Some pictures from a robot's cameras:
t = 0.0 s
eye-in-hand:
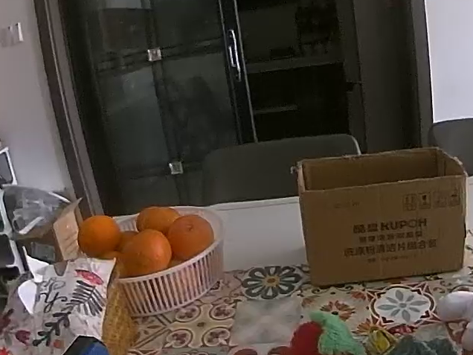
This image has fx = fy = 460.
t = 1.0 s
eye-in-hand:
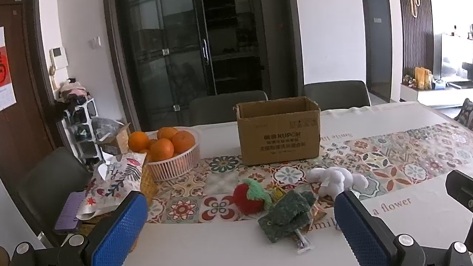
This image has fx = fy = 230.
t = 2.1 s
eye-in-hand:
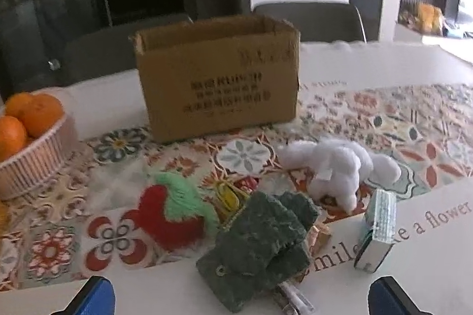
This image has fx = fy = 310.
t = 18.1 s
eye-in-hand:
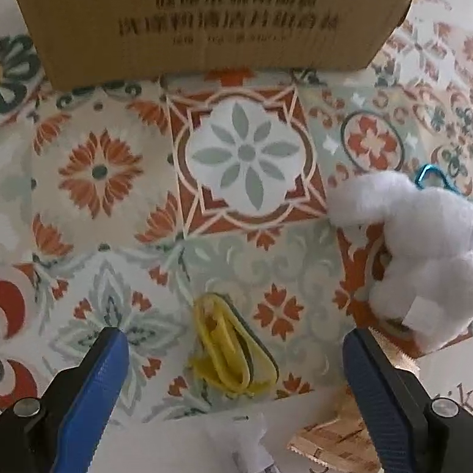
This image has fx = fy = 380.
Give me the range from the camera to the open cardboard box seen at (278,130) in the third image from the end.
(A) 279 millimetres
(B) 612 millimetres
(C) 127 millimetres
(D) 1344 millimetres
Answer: B
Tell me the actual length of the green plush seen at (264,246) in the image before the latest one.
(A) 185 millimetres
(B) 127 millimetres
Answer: B
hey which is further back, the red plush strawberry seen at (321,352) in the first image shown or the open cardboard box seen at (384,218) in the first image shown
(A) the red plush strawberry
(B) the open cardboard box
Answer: B
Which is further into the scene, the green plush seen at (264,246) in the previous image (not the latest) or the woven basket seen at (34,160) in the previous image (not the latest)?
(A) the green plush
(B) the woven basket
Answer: B
